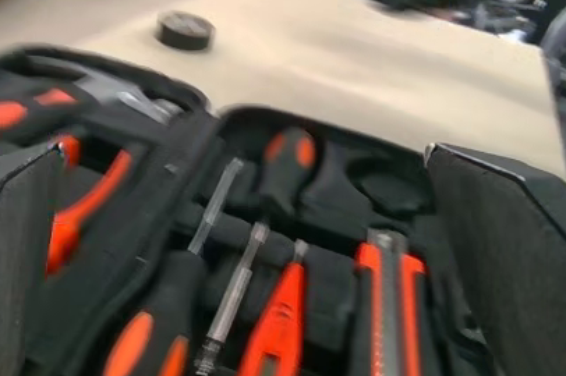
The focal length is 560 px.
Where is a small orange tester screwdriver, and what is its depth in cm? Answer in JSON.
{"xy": [269, 365], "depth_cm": 18.9}
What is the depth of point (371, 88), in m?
0.484
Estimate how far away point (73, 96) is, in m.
0.322
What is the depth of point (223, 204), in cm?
26.6
